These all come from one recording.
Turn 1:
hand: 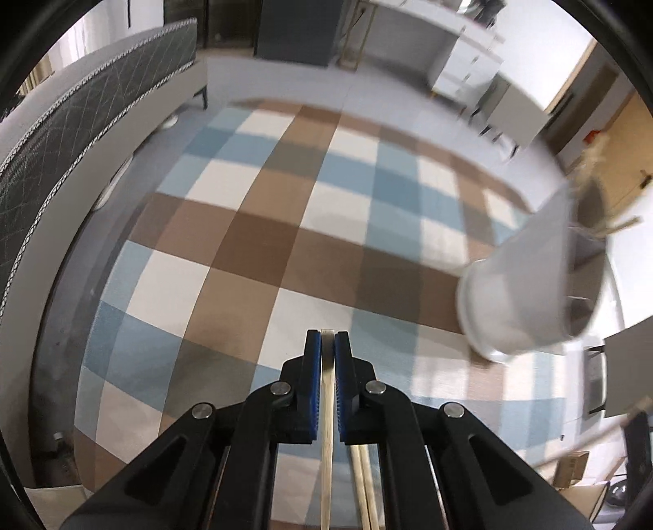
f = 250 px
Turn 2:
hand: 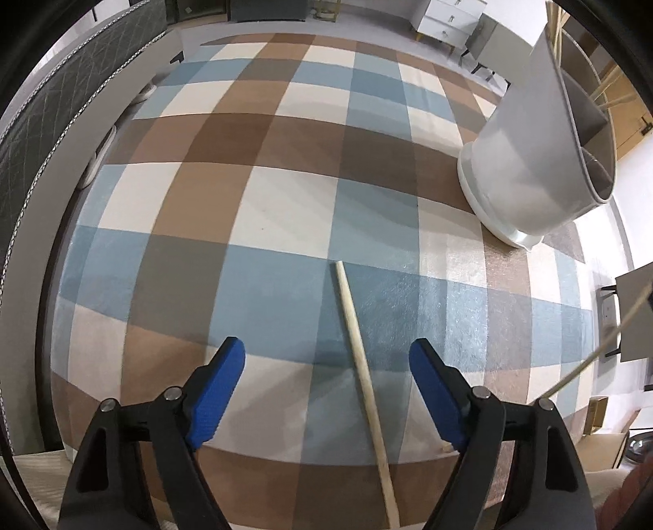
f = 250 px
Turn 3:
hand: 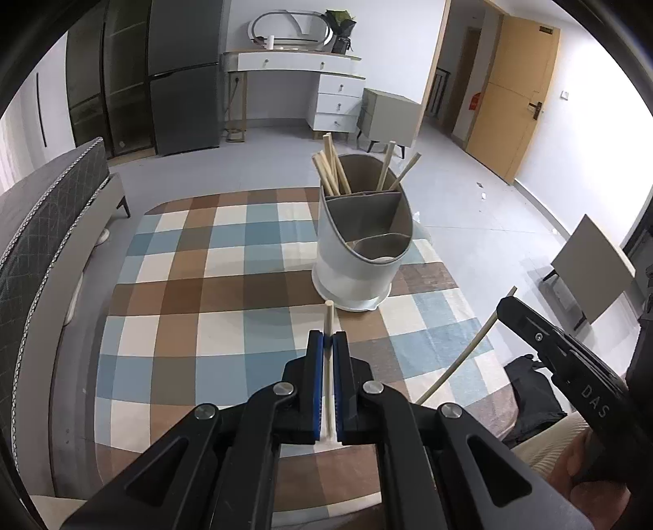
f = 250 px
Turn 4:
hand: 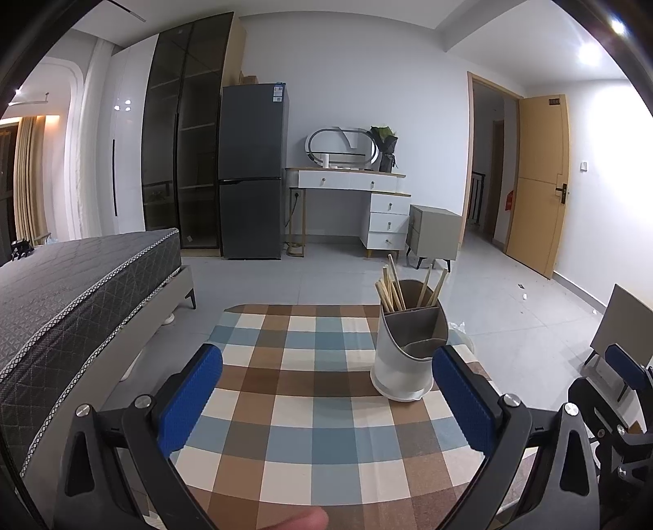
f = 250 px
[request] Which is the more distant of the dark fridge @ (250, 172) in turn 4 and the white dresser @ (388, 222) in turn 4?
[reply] the white dresser
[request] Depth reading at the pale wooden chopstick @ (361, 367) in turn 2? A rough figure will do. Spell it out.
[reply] five inches
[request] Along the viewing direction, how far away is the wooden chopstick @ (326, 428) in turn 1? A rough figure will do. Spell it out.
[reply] five inches
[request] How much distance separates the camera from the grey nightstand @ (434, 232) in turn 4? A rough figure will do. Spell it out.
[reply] seventy inches
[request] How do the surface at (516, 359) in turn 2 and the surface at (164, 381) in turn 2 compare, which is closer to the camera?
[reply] the surface at (164, 381) in turn 2
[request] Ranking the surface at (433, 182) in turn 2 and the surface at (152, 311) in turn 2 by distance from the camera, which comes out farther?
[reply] the surface at (433, 182) in turn 2
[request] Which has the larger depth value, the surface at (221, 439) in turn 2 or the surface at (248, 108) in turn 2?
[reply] the surface at (248, 108) in turn 2
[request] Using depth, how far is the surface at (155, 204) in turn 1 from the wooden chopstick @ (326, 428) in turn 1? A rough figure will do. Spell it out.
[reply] ten inches
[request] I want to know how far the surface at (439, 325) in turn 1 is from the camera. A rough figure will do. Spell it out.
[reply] nine inches
